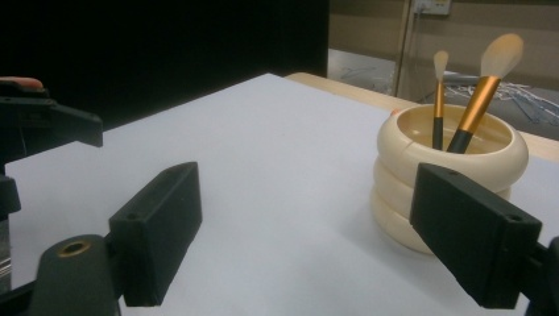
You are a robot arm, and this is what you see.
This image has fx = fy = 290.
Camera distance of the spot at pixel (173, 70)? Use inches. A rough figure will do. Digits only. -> 31
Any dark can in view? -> no
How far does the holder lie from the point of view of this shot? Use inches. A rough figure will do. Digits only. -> 8
